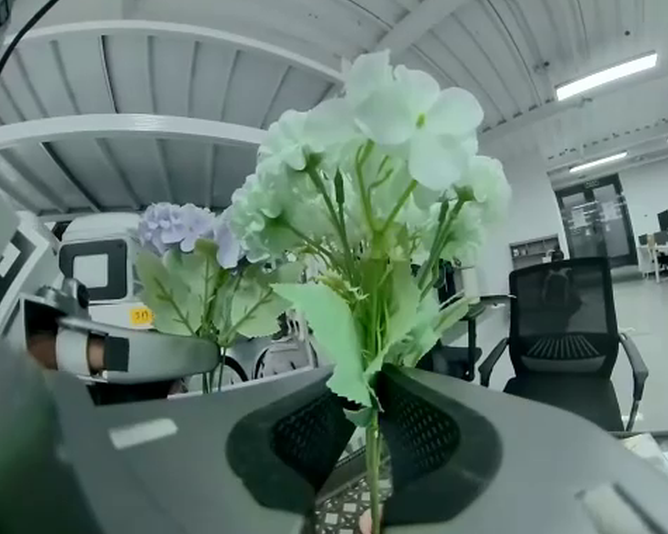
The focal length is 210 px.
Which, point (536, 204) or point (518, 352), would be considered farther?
point (536, 204)

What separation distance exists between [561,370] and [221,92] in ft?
6.365

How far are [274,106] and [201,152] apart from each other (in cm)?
52.9

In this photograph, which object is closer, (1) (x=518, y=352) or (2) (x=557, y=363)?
(2) (x=557, y=363)

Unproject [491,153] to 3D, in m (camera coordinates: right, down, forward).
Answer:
(2.618, -1.994, 2.784)

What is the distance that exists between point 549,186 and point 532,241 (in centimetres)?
103.5

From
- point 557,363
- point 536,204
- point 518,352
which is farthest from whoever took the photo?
point 536,204

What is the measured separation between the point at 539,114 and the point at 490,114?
2.227 feet

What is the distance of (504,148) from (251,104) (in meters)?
3.785

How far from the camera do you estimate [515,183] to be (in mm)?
2755

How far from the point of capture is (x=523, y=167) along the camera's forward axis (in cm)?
263.1

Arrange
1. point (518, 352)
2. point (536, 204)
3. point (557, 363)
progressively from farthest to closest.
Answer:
point (536, 204)
point (518, 352)
point (557, 363)

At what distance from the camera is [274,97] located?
0.905 m

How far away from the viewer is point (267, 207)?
4.54 inches

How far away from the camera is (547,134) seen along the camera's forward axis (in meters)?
1.972

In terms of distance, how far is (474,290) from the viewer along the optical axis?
326.4cm

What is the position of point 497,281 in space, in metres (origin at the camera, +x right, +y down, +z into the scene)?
(2.799, 0.260, 3.022)

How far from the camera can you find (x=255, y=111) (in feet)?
3.231

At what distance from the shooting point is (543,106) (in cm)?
152.6

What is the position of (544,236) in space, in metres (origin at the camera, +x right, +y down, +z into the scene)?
(3.355, -0.511, 2.411)

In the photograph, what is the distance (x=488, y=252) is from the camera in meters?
3.148

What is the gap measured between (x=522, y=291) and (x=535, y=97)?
283.3cm
